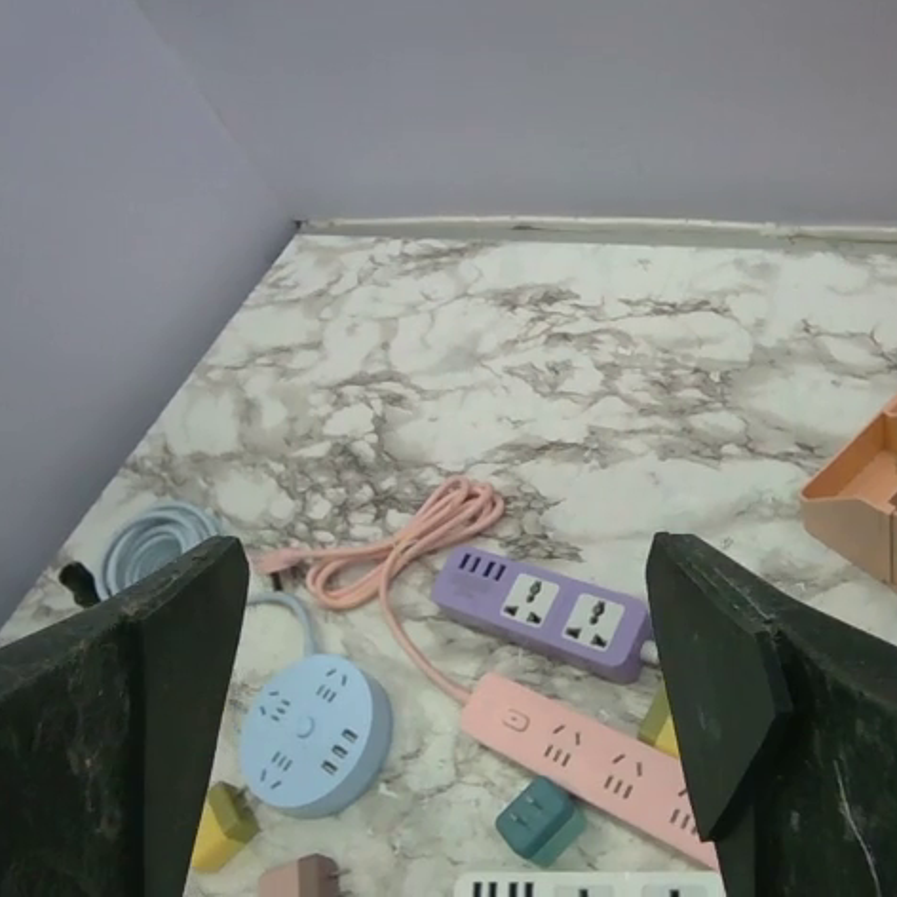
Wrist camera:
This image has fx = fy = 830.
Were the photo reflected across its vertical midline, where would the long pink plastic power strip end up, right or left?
Left
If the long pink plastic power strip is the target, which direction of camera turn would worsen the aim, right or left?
Left
